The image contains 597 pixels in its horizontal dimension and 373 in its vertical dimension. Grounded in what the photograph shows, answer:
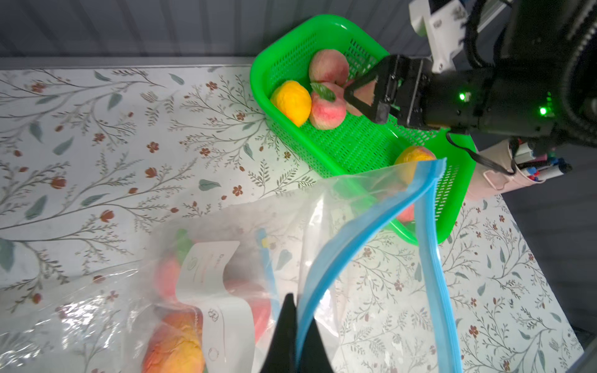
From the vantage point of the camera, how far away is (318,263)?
0.084 m

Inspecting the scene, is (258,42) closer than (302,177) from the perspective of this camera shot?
No

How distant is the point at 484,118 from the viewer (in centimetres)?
18.9

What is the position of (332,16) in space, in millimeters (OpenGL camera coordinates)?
(61, 283, -374)

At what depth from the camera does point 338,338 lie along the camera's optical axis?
306 mm

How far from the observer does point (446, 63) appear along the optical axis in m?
0.223

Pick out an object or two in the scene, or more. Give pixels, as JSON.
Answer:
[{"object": "clear zip-top bag", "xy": [355, 226]}]

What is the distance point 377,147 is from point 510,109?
260mm

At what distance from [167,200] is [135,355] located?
176 millimetres

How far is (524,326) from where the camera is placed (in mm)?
406

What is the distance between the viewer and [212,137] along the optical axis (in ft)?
1.155

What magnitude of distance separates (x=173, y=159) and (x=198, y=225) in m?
0.107

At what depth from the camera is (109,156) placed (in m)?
0.302

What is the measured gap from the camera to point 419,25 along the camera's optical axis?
0.755ft

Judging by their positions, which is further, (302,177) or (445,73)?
(302,177)

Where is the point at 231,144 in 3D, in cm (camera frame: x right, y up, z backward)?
(-11.4, 6.6, -35.8)

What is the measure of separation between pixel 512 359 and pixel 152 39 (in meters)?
0.823

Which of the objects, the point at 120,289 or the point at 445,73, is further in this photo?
the point at 120,289
